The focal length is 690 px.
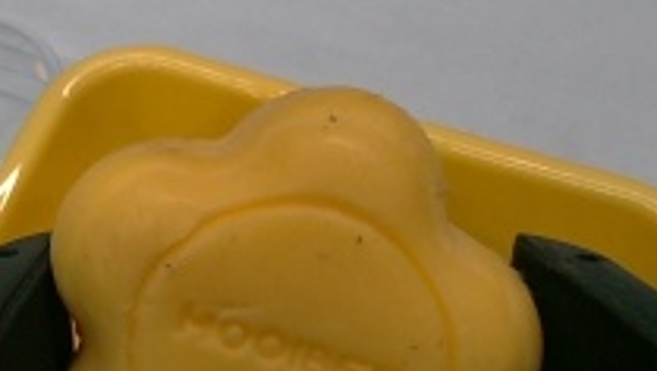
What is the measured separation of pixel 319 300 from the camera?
72mm

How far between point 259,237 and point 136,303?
15mm

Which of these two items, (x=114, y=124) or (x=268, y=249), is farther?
(x=114, y=124)

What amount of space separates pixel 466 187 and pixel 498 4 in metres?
0.087

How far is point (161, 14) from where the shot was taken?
18.7 cm

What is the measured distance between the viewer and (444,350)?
0.242 feet

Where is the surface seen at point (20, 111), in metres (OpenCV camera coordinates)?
(-0.078, -0.019, 0.166)

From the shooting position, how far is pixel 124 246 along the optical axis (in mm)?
71

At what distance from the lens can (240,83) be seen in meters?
0.133

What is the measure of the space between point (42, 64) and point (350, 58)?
81mm

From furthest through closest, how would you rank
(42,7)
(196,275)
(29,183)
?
(42,7), (29,183), (196,275)

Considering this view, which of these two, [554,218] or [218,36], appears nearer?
[554,218]

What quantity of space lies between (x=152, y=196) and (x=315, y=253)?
0.061 ft

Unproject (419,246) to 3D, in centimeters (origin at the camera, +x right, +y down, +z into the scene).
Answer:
(0.9, 0.7, 7.4)

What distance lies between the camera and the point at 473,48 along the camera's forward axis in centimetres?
19.4

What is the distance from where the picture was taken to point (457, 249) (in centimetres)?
7.7

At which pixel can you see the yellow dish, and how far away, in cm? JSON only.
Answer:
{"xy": [649, 215], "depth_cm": 13.0}

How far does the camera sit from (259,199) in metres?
0.072
